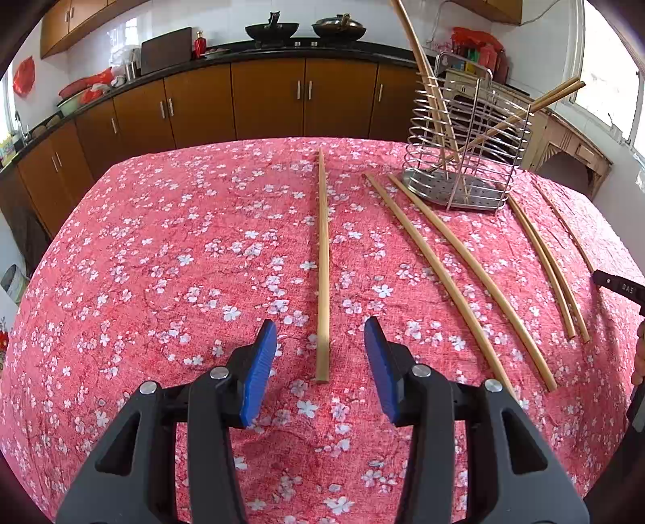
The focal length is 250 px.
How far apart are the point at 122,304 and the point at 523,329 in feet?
0.927

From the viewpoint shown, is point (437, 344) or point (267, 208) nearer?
point (437, 344)

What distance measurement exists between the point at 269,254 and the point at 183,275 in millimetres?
63

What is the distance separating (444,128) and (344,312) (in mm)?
202

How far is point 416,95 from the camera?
106.3cm

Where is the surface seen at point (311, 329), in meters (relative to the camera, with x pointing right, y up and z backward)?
(-0.006, -0.037, -0.134)

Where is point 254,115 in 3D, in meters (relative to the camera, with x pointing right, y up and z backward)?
(-0.343, 0.753, -1.087)

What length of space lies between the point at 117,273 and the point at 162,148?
4.527 feet

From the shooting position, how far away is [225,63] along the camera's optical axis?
2.742 ft

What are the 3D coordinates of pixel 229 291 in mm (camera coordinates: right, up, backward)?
(-57, -18, -146)

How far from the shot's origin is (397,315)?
0.142 metres

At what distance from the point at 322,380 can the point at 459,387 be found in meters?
0.067

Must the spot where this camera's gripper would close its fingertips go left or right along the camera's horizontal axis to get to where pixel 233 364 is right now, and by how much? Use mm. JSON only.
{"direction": "left", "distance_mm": 31}

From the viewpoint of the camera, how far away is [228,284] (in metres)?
0.150

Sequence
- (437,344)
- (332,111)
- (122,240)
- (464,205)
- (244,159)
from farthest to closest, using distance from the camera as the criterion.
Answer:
(332,111) → (244,159) → (464,205) → (122,240) → (437,344)

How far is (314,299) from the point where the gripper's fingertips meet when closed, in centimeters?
2.1

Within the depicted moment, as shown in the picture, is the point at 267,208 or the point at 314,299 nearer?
the point at 314,299

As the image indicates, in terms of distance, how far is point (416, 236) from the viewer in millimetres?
184

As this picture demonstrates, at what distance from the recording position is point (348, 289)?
15.3 cm

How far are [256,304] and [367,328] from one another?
6.7 centimetres

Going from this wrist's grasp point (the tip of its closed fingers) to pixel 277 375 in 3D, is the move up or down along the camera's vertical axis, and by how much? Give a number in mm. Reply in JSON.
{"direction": "down", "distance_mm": 22}

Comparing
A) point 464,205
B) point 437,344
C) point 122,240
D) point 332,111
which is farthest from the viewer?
point 332,111

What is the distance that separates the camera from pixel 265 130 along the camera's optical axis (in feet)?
3.817

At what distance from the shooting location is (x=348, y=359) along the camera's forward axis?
12.3cm

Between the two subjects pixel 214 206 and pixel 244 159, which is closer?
pixel 214 206

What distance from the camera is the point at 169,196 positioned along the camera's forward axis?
21.3 cm

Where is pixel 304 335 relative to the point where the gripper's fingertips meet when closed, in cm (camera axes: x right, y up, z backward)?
(-0.9, -0.5, -0.1)
